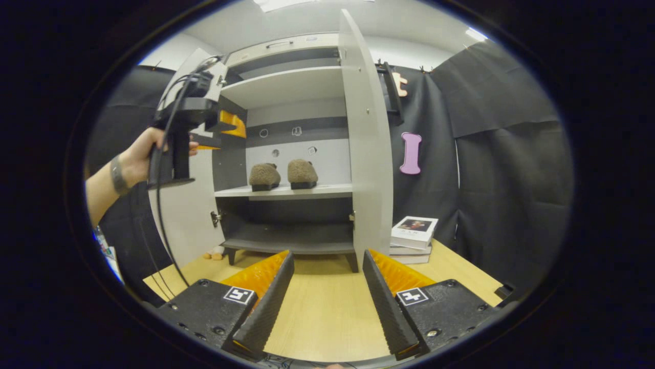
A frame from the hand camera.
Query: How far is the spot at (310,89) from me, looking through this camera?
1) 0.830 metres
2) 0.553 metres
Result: 2
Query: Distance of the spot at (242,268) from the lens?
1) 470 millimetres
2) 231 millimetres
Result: 1
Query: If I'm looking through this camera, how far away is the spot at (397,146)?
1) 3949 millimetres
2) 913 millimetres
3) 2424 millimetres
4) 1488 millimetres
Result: 2
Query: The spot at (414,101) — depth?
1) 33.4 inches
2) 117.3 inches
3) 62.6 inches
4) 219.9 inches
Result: 1
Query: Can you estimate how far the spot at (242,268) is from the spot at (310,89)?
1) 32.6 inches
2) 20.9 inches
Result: 1
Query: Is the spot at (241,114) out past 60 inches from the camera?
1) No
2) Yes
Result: 1
